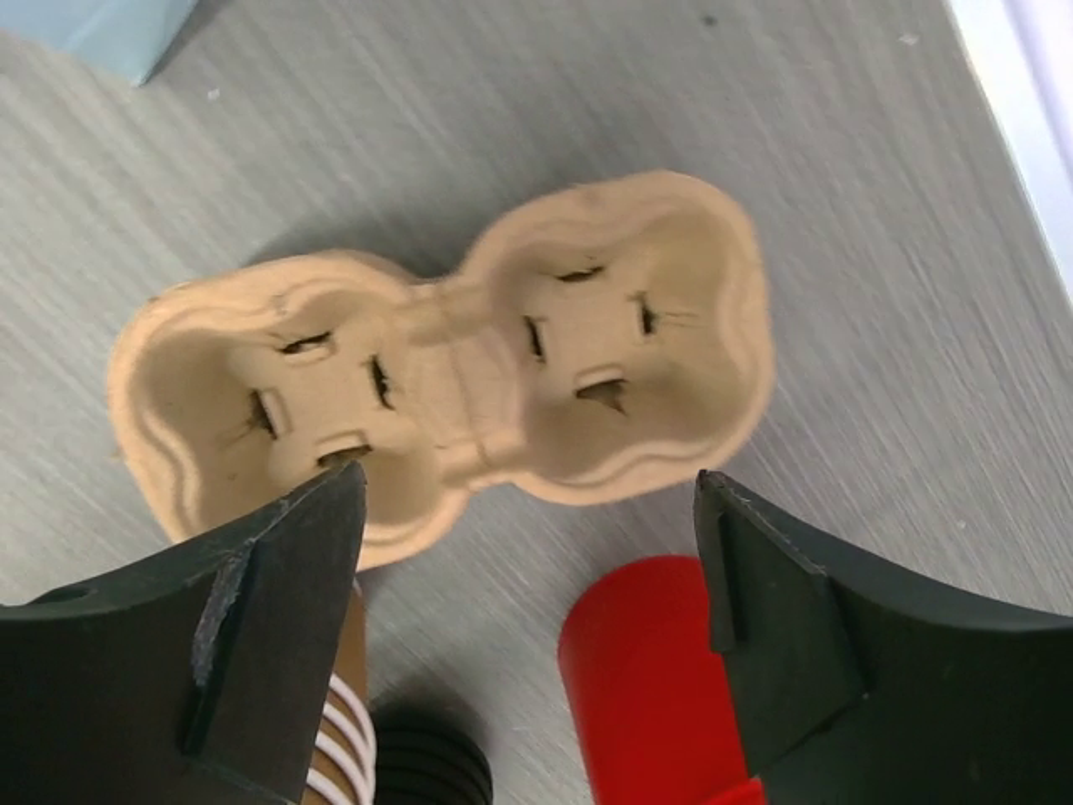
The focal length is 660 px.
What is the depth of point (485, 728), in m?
0.35
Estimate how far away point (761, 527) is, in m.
0.10
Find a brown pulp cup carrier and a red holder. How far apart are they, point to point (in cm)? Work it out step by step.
Brown pulp cup carrier: pixel (590, 364), depth ≈ 26.6 cm
Red holder: pixel (642, 675), depth ≈ 26.9 cm
Gap across the image ≈ 12.9 cm
Depth gap = 26.9 − 26.6 = 0.3 cm
Total distance = √(gap across the image² + depth gap²) = √(12.9² + 0.3²) = 12.9 cm
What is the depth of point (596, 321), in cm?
26.5
